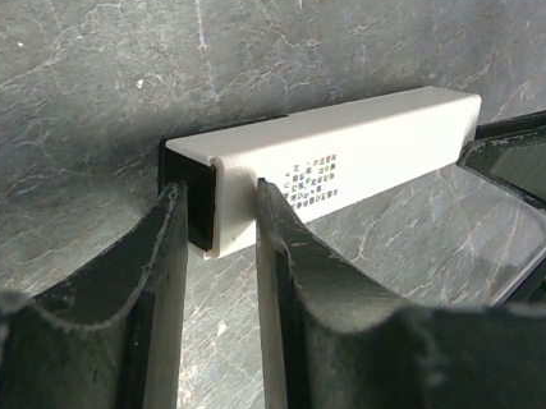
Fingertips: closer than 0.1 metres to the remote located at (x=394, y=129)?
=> Yes.
